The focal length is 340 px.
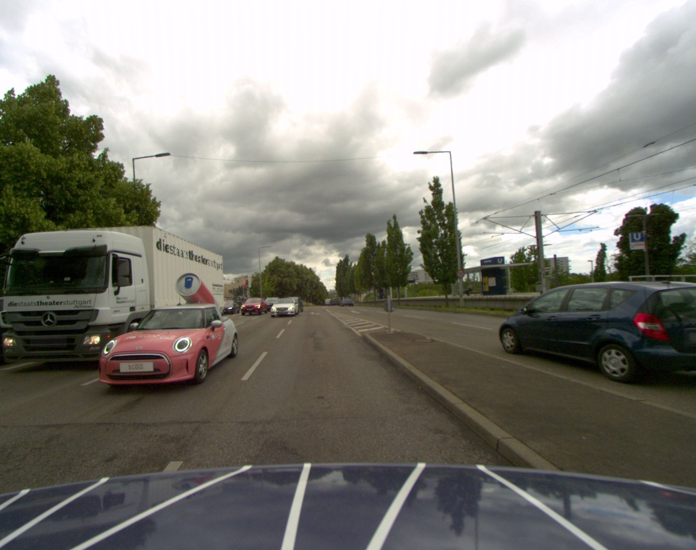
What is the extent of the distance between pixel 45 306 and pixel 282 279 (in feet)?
221

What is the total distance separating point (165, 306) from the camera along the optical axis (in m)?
9.75

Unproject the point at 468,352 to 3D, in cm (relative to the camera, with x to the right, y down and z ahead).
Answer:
(309, 205, 924)

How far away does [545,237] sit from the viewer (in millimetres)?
27999

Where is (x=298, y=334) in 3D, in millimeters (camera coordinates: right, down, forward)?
(-2116, 2461, 13648)

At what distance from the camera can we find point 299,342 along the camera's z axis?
11.3 metres

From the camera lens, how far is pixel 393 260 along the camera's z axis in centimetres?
3740

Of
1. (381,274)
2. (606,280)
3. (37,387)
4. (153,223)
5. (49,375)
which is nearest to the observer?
(37,387)

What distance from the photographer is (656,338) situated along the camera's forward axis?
16.8 feet

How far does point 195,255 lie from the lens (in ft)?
41.7

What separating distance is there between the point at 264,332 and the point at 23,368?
8638 mm

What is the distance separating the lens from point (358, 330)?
14.7m

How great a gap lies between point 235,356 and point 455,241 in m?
21.9

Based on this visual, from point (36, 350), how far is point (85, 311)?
136cm

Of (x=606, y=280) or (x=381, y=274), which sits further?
(x=606, y=280)

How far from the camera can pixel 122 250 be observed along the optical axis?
7768 mm

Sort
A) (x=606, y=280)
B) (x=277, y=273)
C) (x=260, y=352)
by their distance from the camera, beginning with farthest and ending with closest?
1. (x=277, y=273)
2. (x=606, y=280)
3. (x=260, y=352)

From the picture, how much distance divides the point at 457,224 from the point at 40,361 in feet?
88.4

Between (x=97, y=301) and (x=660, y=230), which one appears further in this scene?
(x=660, y=230)

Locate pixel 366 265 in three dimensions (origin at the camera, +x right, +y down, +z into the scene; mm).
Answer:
(2216, -1217, 48135)

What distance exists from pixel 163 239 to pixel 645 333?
11152 mm

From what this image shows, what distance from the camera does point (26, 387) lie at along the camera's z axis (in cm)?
597

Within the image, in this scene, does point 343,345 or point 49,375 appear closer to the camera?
point 49,375
